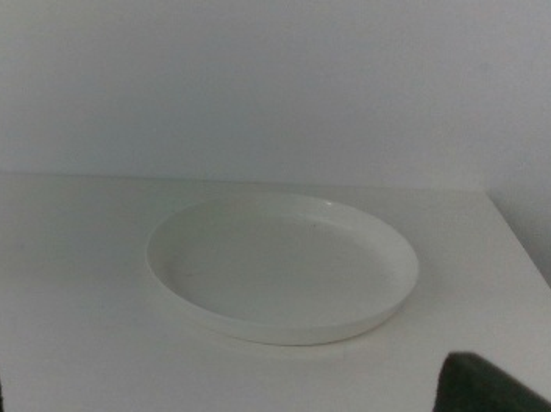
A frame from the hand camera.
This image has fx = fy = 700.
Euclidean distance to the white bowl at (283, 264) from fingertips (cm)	39.4
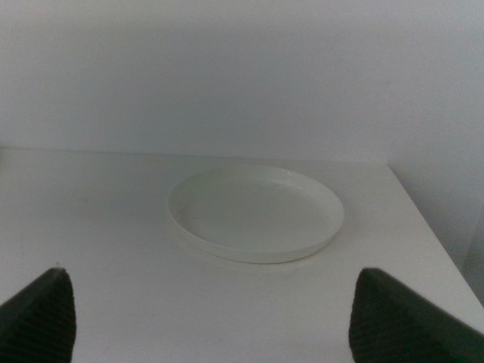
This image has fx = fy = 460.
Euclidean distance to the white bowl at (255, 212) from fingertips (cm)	39.1
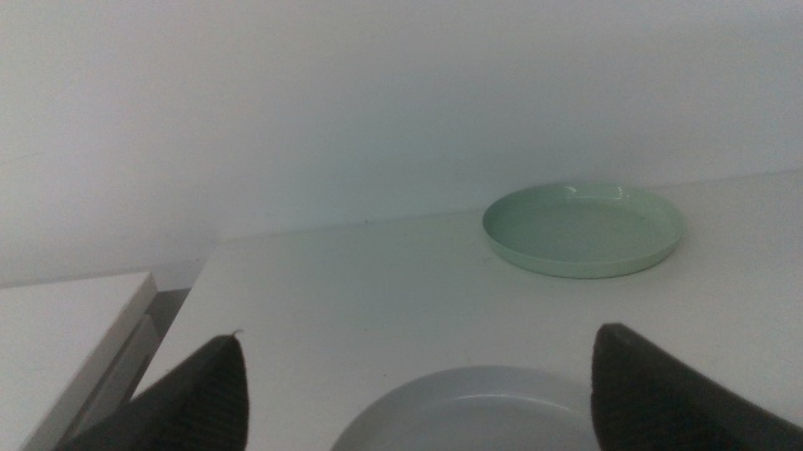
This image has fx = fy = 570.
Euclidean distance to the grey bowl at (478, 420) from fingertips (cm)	27.1
